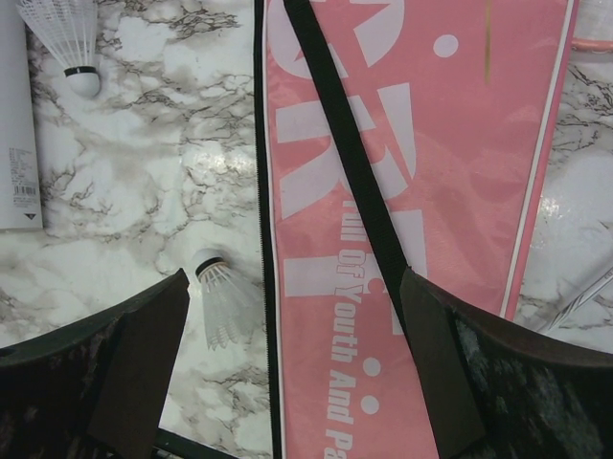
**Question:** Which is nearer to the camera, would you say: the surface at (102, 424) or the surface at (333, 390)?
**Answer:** the surface at (102, 424)

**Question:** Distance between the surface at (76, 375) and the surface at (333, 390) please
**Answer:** 204 millimeters

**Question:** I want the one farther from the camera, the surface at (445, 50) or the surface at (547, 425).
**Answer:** the surface at (445, 50)

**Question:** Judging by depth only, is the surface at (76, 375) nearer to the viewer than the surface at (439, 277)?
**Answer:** yes

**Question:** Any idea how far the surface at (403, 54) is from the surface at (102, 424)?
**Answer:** 268 millimeters

